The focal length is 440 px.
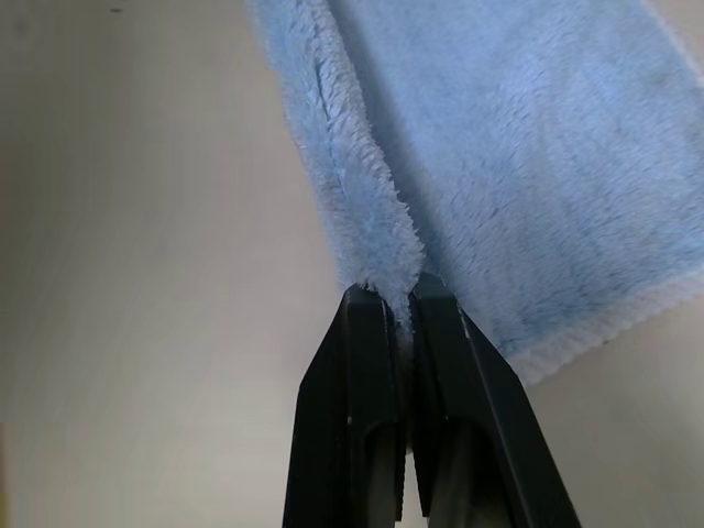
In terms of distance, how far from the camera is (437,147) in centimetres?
12.4

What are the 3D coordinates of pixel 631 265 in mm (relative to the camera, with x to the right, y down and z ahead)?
(75, 0, 114)

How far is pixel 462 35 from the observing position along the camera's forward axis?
5.75 inches

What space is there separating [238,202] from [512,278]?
0.285ft

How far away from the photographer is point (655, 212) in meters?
0.122

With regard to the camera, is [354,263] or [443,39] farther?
[443,39]

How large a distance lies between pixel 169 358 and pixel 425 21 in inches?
5.39

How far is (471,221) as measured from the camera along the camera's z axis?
0.114 meters

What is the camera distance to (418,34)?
0.145 metres

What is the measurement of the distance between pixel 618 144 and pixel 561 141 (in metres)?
0.019

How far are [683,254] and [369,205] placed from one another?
0.094 m

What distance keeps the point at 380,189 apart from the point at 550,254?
5.4 centimetres

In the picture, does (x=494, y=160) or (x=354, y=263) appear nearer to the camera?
(x=354, y=263)

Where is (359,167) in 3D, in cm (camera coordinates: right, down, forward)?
(0.2, -2.0, 9.1)

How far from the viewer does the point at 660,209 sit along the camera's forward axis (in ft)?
0.402

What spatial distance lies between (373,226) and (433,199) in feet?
0.115

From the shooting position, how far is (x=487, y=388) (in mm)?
63

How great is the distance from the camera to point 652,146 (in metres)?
0.133

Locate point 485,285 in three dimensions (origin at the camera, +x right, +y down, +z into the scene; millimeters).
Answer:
(34, 5, 107)

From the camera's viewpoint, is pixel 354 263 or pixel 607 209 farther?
pixel 607 209

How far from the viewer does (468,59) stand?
140 mm
